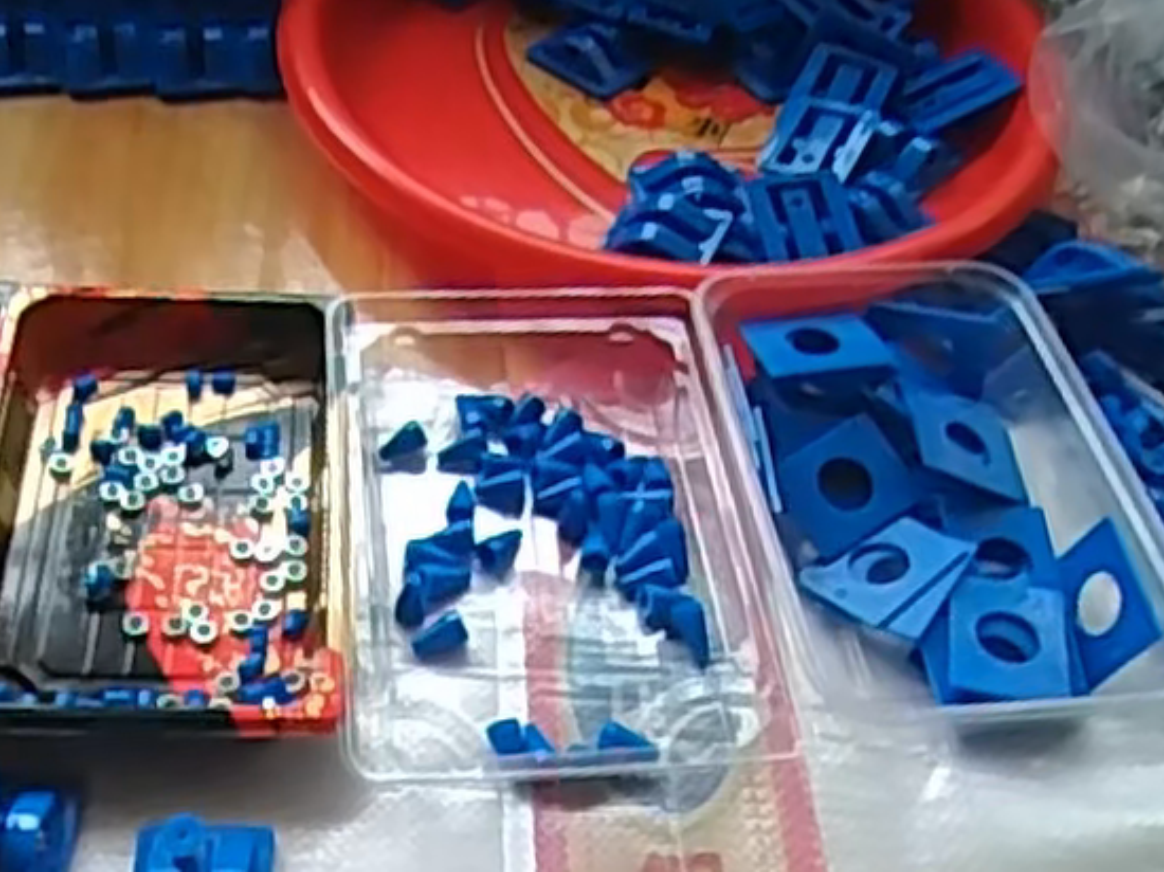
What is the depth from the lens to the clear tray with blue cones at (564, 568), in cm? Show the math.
Edge pixels: (564, 292), (564, 775)
Real span across the view ≈ 14.4 cm
Span in the image = 775 - 292 = 483 px
Focal length ≈ 1490 px
Depth = focal length × real span / span in the image = 1490 × 14.4 / 483 = 44.4 cm
